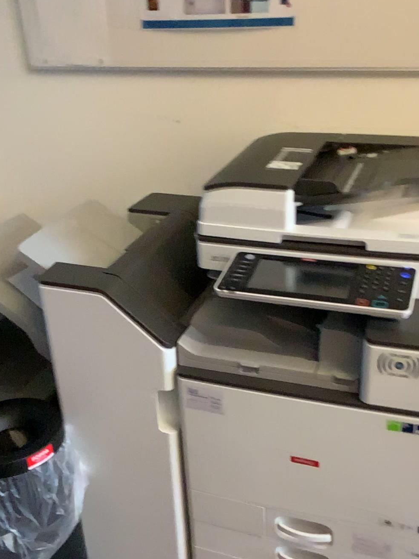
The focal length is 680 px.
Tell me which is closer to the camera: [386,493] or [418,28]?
[386,493]

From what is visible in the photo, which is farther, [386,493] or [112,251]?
[112,251]

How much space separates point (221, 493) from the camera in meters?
1.57

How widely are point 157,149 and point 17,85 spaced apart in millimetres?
473

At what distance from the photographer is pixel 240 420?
1.45 meters

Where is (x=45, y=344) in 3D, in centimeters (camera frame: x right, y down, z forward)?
(-41, 16, 168)

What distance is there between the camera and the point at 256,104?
1.85 metres

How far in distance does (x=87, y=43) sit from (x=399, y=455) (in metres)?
1.37

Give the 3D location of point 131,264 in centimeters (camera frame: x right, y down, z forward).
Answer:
(-18, -3, 156)

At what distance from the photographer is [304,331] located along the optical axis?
4.81ft

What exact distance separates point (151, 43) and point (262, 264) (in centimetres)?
77

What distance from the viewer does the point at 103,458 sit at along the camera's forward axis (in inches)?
65.2

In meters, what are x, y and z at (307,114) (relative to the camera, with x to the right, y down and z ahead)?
(0.26, -0.44, 1.81)

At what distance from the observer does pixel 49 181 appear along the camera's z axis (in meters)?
2.17

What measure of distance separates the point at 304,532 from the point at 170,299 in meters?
0.61

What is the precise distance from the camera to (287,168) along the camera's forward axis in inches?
59.1

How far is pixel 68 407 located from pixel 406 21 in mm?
1233

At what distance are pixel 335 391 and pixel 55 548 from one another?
80cm

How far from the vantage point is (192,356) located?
4.81 feet

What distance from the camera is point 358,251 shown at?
4.54 ft
